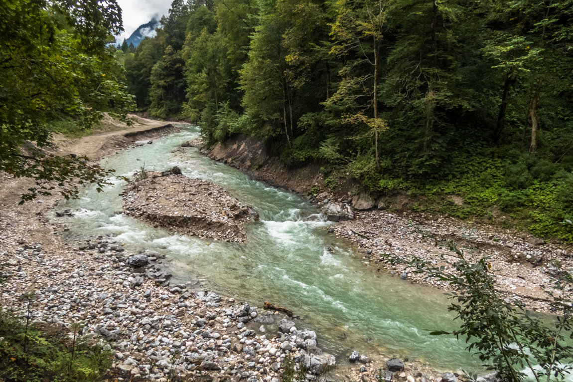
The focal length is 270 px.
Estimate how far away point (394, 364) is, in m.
5.953
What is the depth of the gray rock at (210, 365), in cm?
543.8
